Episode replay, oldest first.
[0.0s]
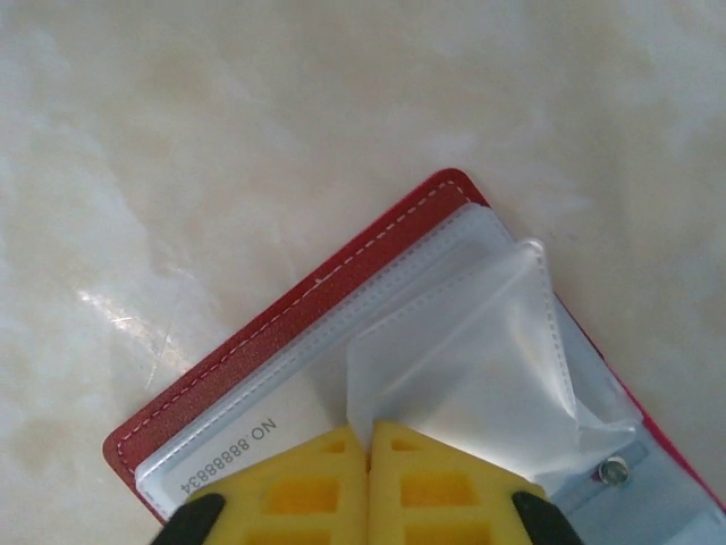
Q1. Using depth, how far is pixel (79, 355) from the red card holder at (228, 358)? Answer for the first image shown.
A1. 36 mm

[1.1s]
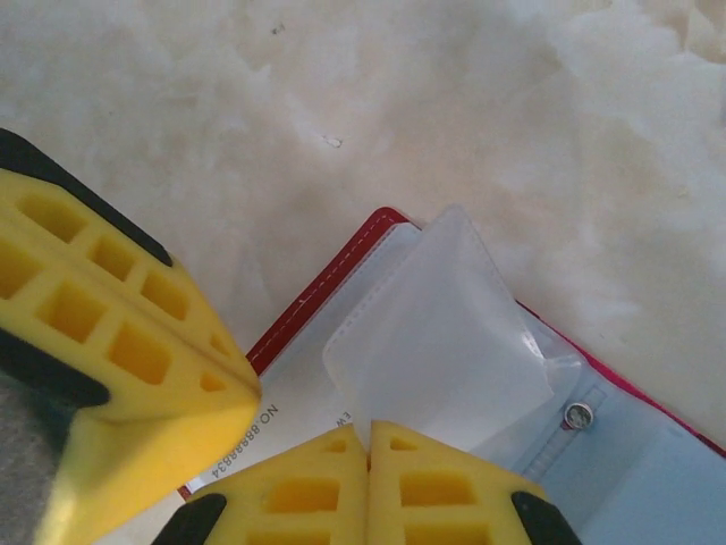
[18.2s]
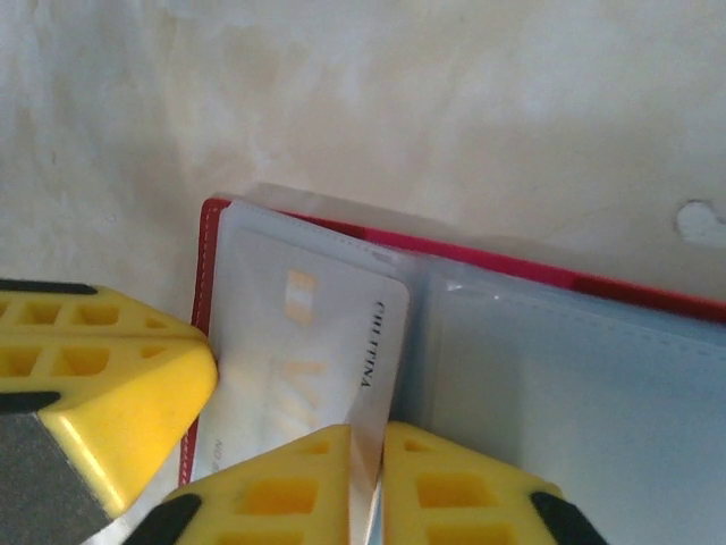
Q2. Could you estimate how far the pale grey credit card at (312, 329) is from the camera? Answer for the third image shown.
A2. 102 mm

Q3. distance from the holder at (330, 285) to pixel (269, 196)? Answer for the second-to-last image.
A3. 40 mm

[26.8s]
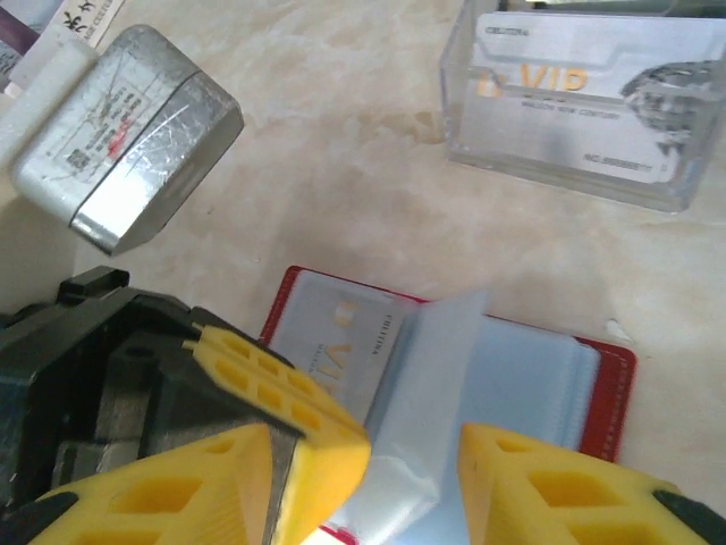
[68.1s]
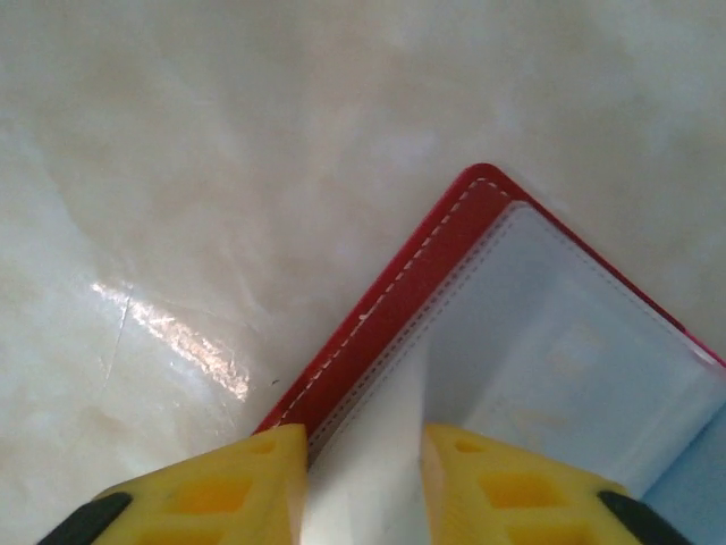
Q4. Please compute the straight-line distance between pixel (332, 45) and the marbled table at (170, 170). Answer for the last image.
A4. 45 mm

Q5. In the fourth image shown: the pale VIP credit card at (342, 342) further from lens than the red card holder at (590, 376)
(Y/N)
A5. Y

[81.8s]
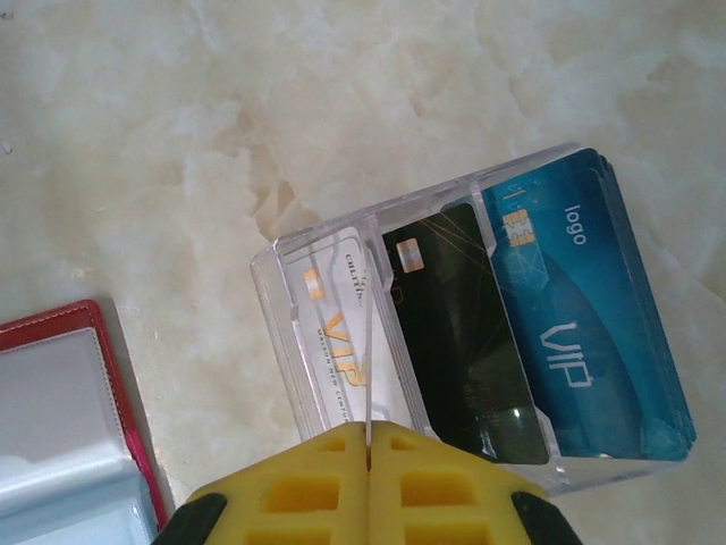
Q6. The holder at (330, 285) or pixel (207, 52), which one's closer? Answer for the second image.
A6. the holder at (330, 285)

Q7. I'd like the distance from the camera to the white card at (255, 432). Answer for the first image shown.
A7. 103 mm

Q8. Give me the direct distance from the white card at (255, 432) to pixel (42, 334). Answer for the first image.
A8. 56 mm

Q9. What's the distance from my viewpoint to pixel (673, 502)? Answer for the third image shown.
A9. 66 mm

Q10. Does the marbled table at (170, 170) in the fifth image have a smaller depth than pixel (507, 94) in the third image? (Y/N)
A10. N

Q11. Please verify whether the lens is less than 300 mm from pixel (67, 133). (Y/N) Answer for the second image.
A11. Y

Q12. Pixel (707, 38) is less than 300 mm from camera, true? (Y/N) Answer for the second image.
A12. Y

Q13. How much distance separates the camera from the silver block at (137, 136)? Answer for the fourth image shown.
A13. 87 mm

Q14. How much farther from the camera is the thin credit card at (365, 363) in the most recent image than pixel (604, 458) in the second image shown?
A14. 48 mm

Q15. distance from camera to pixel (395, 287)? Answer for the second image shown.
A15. 101 mm

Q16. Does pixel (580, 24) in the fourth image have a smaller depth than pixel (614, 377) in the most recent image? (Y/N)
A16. N

